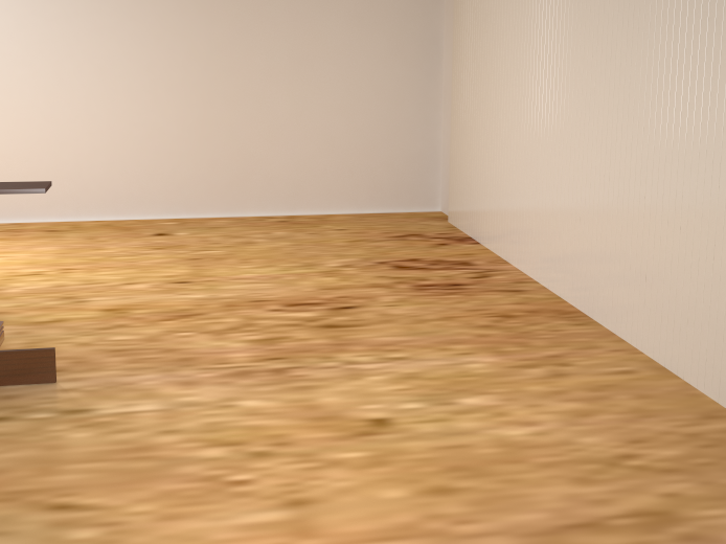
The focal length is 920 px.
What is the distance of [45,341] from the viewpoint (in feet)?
14.1

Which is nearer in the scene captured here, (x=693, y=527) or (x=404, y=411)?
(x=693, y=527)

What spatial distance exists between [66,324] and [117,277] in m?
0.90

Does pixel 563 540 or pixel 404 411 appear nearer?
pixel 563 540

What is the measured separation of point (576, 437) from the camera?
3341mm

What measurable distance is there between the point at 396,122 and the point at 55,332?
3708 millimetres

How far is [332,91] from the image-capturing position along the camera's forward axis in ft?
23.6

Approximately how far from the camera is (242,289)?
5189 millimetres

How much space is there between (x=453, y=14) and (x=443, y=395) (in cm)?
412

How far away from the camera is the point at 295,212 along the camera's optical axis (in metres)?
7.37

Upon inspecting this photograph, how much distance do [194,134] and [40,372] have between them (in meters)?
3.61

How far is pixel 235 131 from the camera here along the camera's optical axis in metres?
7.11

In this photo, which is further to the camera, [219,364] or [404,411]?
[219,364]

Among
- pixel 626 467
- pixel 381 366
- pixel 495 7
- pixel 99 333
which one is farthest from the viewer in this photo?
pixel 495 7

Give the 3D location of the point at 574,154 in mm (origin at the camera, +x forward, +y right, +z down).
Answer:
(4815, 1110, -617)

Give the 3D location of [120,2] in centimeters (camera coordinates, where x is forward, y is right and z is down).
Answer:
(671, -180, -200)

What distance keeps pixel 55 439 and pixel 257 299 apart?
184 centimetres

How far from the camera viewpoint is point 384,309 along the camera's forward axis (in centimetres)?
485

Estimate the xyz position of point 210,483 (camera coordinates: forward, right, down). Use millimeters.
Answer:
(2976, -479, 662)

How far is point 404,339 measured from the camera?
438cm

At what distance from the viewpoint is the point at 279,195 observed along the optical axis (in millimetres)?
7304

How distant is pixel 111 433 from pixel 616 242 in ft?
8.10

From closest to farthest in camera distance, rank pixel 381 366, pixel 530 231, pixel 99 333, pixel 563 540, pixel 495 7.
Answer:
pixel 563 540 → pixel 381 366 → pixel 99 333 → pixel 530 231 → pixel 495 7
